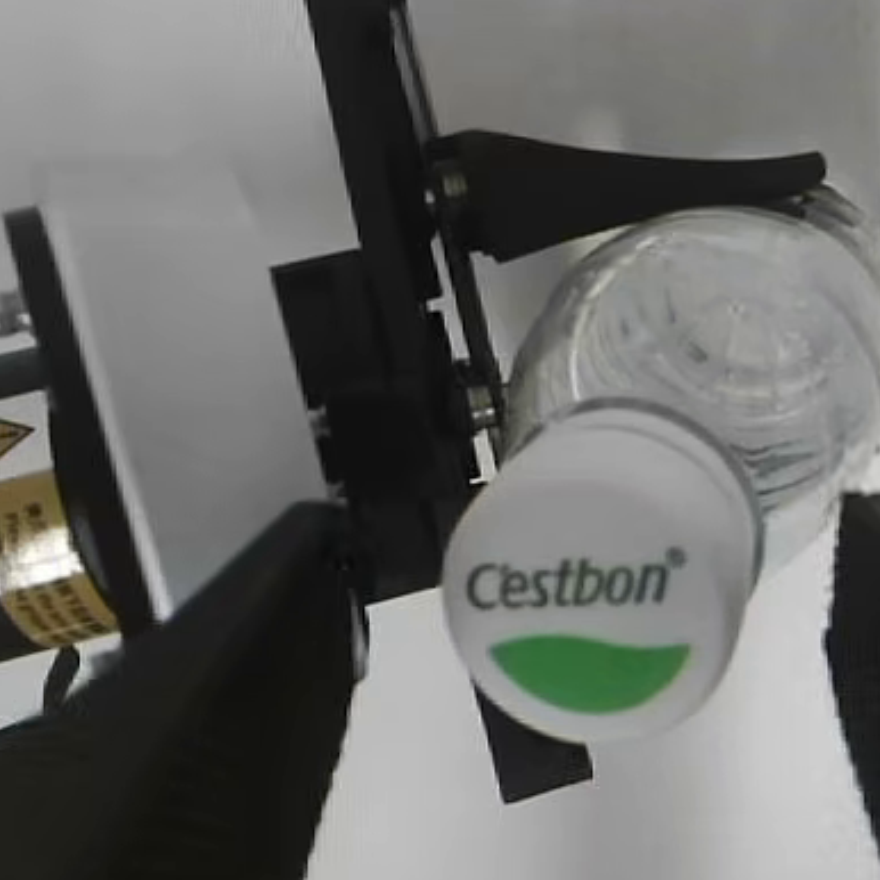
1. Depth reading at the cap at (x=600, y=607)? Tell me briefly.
It's 0.113 m away.
